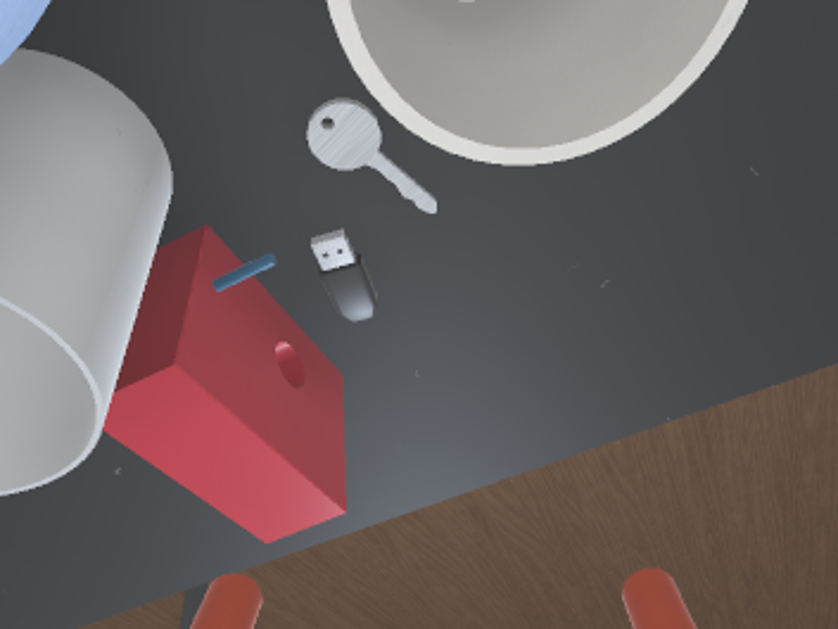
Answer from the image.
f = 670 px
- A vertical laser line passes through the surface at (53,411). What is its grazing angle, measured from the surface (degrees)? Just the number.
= 0
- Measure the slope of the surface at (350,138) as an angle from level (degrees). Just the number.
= 0
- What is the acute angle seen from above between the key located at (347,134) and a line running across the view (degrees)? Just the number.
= 54
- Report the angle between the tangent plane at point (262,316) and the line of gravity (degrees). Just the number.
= 0
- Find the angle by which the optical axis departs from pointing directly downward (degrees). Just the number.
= 42
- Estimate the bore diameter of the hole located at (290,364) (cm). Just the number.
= 1.8
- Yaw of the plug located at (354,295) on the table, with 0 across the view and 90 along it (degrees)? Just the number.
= 75
